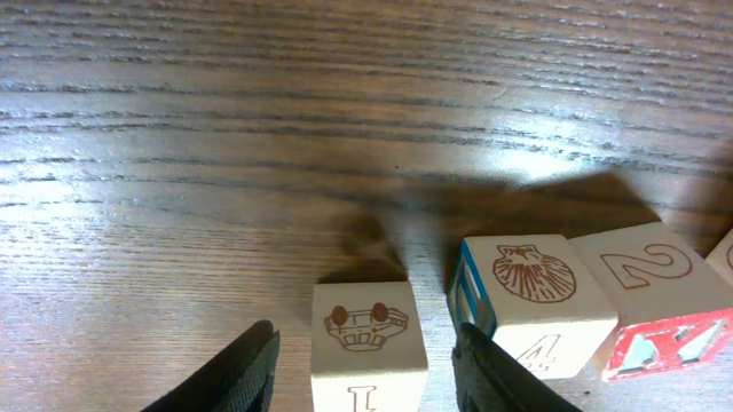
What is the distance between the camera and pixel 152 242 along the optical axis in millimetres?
101

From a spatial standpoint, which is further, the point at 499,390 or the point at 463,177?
the point at 463,177

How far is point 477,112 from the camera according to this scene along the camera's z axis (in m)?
0.084

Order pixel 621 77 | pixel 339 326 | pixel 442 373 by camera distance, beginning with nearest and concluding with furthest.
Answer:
pixel 621 77, pixel 339 326, pixel 442 373

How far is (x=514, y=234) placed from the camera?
0.109 m

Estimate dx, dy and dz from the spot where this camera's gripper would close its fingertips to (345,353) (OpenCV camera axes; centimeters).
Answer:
(-0.4, 0.4, 0.2)

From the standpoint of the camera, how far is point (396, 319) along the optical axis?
105mm

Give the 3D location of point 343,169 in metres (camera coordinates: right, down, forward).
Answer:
(-0.005, -0.009, 0.091)

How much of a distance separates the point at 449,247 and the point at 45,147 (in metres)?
0.104

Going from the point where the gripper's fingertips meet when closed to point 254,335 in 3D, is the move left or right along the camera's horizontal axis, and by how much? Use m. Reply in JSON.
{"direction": "left", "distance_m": 0.024}

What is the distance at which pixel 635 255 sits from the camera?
103mm

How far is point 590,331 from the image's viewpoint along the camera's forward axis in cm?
8.8

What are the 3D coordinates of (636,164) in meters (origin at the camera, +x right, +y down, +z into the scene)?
(0.072, -0.011, 0.097)

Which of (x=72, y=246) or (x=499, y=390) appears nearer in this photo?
(x=499, y=390)

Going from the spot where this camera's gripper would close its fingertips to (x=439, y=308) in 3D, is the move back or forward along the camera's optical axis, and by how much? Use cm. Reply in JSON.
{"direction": "forward", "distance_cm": 3.5}

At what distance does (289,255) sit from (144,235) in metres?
0.039

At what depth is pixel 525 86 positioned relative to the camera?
81 millimetres

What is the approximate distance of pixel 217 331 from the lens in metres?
0.129

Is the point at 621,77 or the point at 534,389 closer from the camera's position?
the point at 534,389

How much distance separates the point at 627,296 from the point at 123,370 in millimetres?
170

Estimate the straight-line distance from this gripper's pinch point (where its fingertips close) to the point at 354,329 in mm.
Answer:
8

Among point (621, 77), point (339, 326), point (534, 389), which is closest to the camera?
point (534, 389)

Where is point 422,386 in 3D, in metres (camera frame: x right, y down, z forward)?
(0.016, 0.049, 0.099)

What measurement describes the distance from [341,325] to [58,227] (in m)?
0.079

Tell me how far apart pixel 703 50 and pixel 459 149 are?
0.178ft

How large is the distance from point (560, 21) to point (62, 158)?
11.1 cm

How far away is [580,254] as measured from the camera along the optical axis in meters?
0.104
